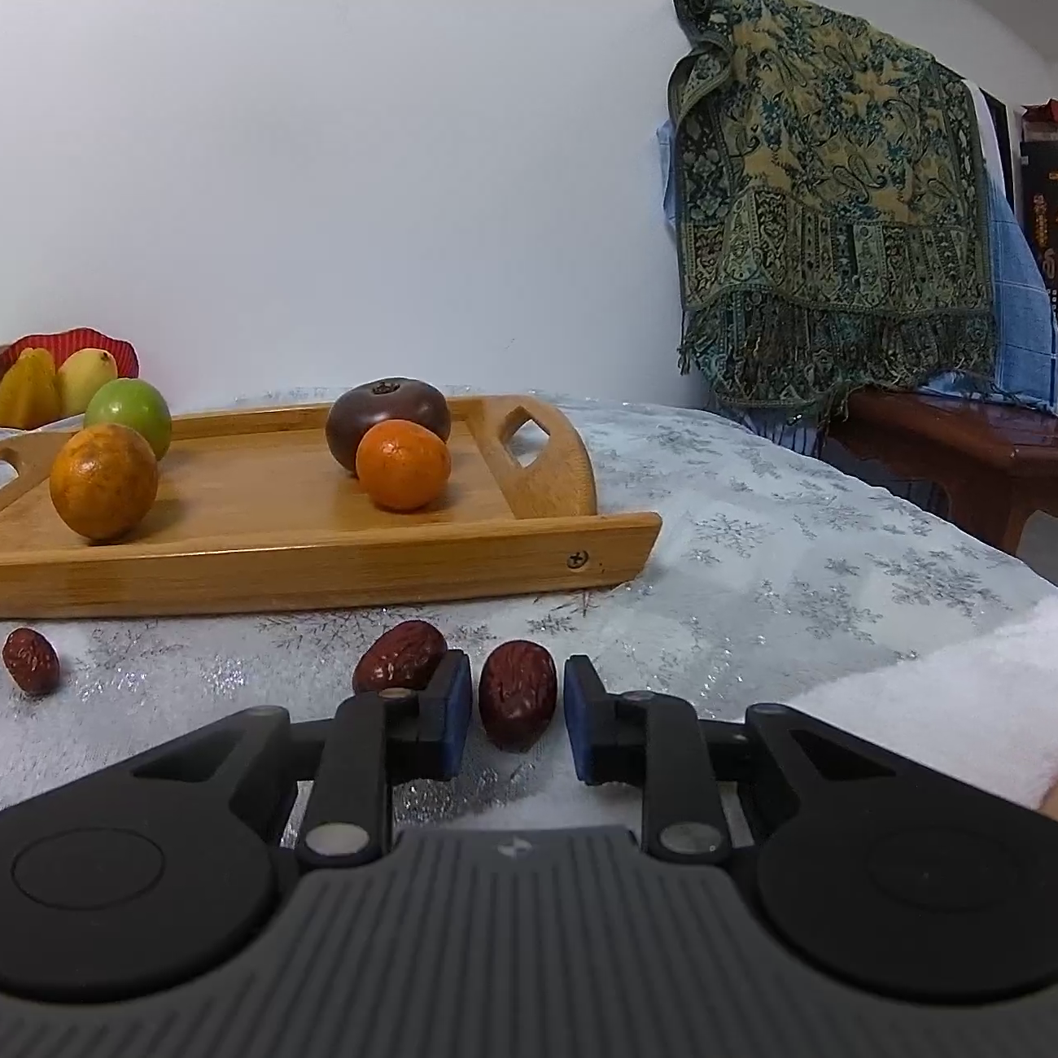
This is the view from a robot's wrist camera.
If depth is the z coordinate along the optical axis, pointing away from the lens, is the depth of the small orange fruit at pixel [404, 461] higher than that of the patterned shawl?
no
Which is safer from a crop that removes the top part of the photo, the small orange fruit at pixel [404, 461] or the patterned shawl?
the small orange fruit
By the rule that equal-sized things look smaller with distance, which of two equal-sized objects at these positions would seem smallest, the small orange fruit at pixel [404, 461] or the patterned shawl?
the patterned shawl
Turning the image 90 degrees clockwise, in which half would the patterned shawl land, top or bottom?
bottom
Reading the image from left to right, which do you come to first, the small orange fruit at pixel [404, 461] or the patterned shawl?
the small orange fruit
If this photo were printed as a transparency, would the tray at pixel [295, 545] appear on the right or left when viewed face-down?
right
